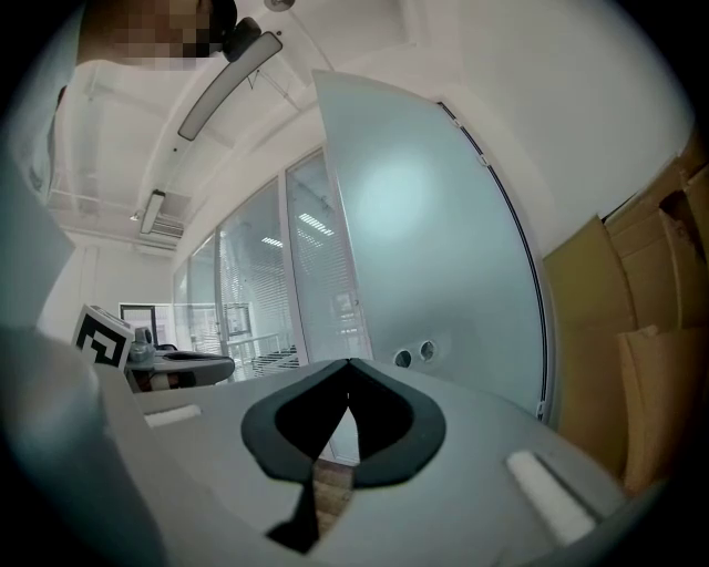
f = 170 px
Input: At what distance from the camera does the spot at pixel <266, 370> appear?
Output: 43.3 inches
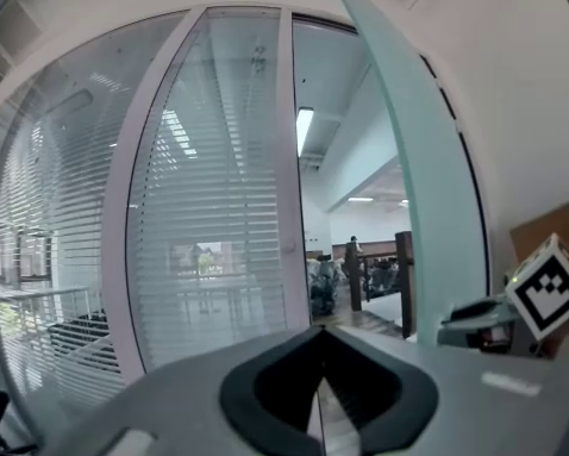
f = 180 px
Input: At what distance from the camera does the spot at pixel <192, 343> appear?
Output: 14.0 inches
